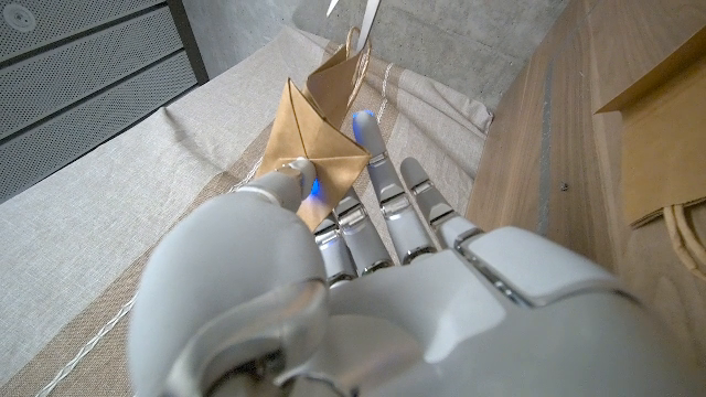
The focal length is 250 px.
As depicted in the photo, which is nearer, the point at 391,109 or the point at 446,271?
the point at 446,271

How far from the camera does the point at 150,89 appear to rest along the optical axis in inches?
50.07

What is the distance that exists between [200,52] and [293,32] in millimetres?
809

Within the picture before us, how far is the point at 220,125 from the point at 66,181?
1.056 feet

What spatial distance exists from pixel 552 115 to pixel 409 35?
0.626 metres

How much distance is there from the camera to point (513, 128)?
22.86 inches

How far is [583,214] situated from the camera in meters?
0.245

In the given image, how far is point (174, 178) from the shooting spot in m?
0.545

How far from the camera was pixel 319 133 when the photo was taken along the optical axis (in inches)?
4.78

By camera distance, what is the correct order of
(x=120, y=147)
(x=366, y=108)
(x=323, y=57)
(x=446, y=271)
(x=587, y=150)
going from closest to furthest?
(x=446, y=271)
(x=587, y=150)
(x=120, y=147)
(x=366, y=108)
(x=323, y=57)

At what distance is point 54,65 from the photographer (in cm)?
94.0

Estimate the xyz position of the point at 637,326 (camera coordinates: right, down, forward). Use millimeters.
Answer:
(55, 22, 47)

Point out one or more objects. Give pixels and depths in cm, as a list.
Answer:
- bag (314, 139): 12.3 cm

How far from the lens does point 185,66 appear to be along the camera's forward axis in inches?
54.68

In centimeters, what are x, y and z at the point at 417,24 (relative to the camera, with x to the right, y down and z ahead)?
(23.9, -56.3, 83.9)

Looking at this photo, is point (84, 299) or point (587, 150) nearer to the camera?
point (587, 150)

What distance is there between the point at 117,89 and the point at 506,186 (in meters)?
1.598

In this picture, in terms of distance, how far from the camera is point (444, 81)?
92.1cm
